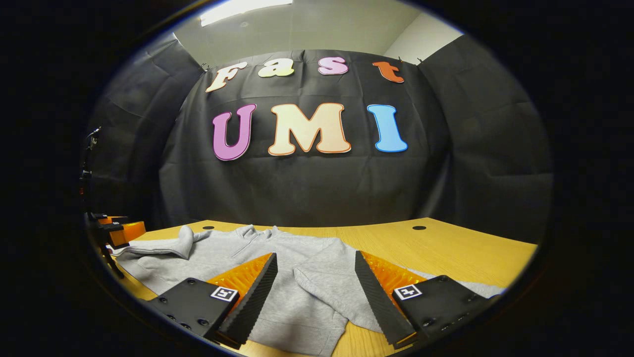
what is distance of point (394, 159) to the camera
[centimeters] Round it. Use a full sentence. The range from the camera to point (394, 159) is 73 cm.
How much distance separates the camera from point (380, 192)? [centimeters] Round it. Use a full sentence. From where the picture was taken, point (380, 192) is about 72 cm away.
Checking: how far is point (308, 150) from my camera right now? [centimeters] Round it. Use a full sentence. In camera coordinates, point (308, 150) has a depth of 73 cm.
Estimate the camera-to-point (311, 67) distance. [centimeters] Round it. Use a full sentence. Point (311, 67) has a depth from the camera of 76 cm.
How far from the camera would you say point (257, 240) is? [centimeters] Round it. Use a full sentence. Measured from the camera, point (257, 240) is 44 cm away.
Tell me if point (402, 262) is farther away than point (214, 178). No
